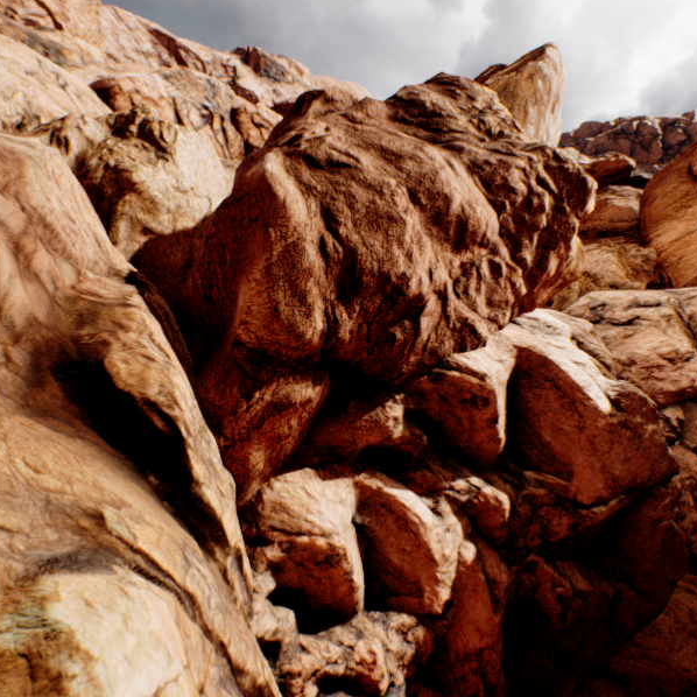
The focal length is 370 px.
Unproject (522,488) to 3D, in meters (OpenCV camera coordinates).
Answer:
(5.47, 4.39, 11.78)

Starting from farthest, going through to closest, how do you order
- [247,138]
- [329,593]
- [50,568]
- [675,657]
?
1. [247,138]
2. [675,657]
3. [329,593]
4. [50,568]

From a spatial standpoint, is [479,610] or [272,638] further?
[479,610]

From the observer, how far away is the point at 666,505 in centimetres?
1220

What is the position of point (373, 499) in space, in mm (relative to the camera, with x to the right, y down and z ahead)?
(752, 4504, 11250)

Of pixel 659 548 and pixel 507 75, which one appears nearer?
pixel 659 548

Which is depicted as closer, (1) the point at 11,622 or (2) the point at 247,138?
(1) the point at 11,622

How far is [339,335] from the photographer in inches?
422

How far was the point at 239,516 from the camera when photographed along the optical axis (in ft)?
37.2

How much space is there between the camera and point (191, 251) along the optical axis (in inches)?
811

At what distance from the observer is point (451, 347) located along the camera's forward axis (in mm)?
12548

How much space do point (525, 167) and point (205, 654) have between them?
17213mm

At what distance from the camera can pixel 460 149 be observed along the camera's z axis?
47.0 feet

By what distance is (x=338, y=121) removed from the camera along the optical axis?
47.6 ft

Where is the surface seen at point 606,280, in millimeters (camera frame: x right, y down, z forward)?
(18562, -4940, 26730)

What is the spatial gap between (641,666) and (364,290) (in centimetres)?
1714

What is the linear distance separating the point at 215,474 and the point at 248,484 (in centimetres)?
298

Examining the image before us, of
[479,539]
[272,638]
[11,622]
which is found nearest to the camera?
[11,622]

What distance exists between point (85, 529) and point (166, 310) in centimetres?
809

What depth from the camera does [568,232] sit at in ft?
48.0

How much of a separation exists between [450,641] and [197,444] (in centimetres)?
874

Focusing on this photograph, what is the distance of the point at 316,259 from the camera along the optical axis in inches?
419

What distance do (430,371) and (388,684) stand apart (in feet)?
27.6
